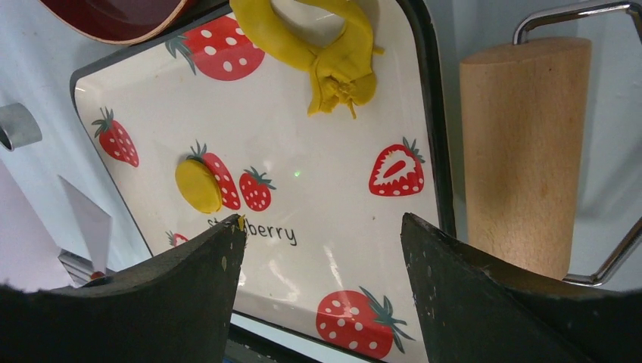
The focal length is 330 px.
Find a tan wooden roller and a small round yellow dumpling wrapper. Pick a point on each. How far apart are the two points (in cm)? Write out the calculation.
Tan wooden roller: pixel (525, 79), depth ~ 9.9 cm
Small round yellow dumpling wrapper: pixel (199, 188), depth ~ 28.4 cm
Offset in the image plane ~ 17.4 cm
Depth offset = 28.4 - 9.9 = 18.5 cm
Distance = sqrt(offset in the image plane**2 + depth offset**2) = sqrt(17.4**2 + 18.5**2) = 25.4 cm
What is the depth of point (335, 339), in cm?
27.9
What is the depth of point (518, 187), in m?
0.12
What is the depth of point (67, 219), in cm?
57.9
